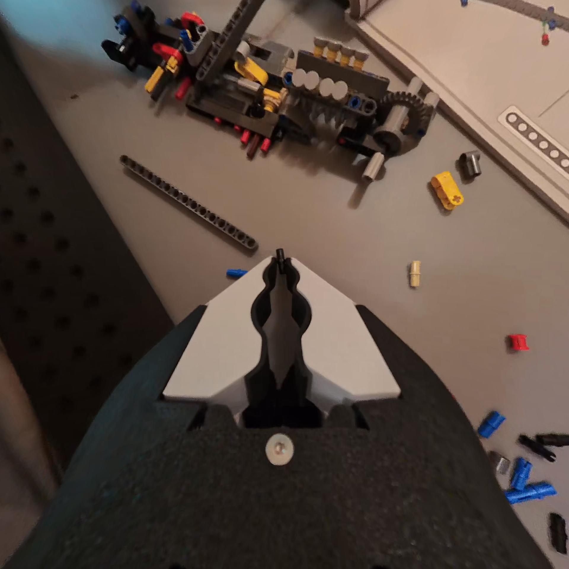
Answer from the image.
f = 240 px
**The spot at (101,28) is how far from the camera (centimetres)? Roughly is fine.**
Somewhere near 19 cm.

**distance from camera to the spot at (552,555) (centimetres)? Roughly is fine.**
Estimated at 13 cm.

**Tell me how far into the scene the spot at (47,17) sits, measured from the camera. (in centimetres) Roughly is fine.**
Depth: 20 cm.

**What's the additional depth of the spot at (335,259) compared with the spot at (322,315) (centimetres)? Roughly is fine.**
It's 7 cm deeper.

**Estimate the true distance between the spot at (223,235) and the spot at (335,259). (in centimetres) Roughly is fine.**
About 8 cm apart.

